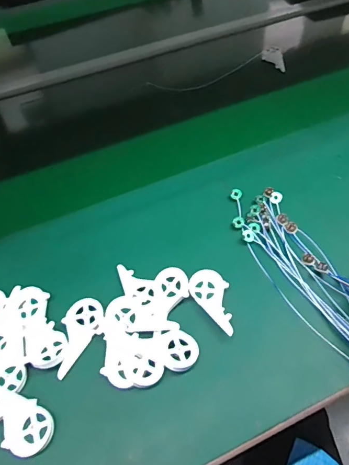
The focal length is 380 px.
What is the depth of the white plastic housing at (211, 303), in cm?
48.1
